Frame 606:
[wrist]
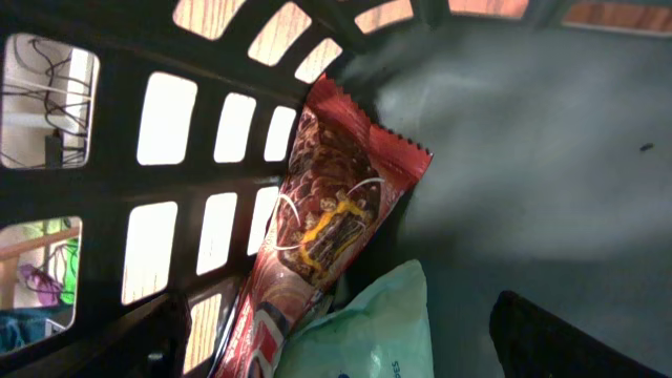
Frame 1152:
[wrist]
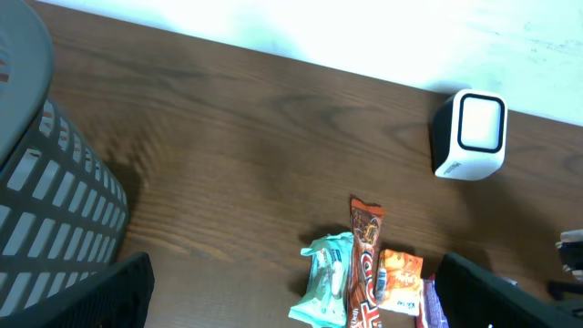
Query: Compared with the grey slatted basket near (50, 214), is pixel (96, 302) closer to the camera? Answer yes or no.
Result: yes
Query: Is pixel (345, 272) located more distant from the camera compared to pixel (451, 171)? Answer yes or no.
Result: no
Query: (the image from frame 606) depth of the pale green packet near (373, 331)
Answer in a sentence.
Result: Judging by eye, the pale green packet near (373, 331) is 12.1 centimeters from the camera.
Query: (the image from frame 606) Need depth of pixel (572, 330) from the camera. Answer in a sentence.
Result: From where the picture was taken, pixel (572, 330) is about 7.0 centimeters away.
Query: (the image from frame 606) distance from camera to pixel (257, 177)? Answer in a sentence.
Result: Along the camera's viewing axis, pixel (257, 177) is 12.4 centimeters out.
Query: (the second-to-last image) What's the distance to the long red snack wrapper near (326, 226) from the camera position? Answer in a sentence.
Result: The long red snack wrapper near (326, 226) lies at roughly 12.7 centimeters from the camera.
